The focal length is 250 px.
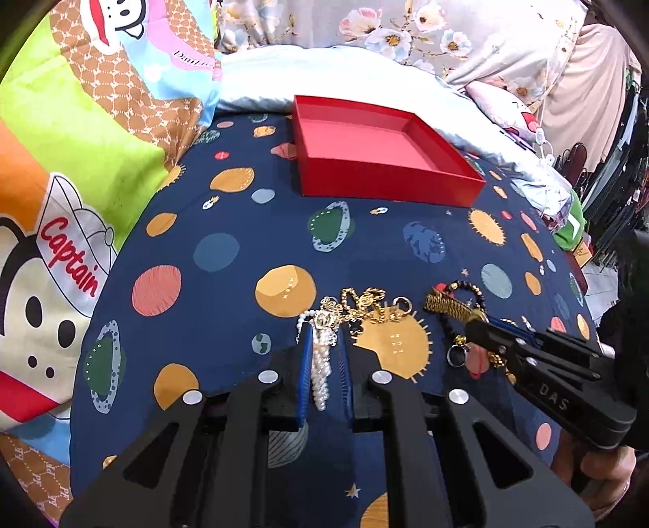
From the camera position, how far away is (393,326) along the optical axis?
0.185 m

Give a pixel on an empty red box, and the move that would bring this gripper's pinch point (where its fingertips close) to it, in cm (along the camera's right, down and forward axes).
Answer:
(385, 183), offset (6.7, -12.3, 12.7)

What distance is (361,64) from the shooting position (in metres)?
0.790

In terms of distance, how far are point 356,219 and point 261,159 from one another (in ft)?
0.501

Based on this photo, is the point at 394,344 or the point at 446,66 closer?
the point at 394,344

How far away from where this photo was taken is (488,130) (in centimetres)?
62.7

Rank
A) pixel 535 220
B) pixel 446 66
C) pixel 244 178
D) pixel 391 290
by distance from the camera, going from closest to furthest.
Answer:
pixel 391 290 → pixel 244 178 → pixel 535 220 → pixel 446 66

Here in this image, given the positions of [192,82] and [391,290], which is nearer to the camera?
[391,290]

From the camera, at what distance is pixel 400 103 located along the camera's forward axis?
1.572ft

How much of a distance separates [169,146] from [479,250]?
0.421 metres

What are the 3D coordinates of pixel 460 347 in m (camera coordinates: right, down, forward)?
(0.116, 0.071, 0.181)

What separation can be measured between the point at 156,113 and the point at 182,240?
237 mm

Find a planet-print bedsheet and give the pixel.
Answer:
(227, 252)

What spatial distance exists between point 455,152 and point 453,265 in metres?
0.204

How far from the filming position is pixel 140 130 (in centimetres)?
22.0

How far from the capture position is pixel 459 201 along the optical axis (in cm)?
29.4

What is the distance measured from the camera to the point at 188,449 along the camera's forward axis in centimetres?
4.3

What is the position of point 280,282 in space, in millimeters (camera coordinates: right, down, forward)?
(-34, 14, 192)

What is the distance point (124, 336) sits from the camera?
0.451ft

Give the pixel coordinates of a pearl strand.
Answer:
(323,366)
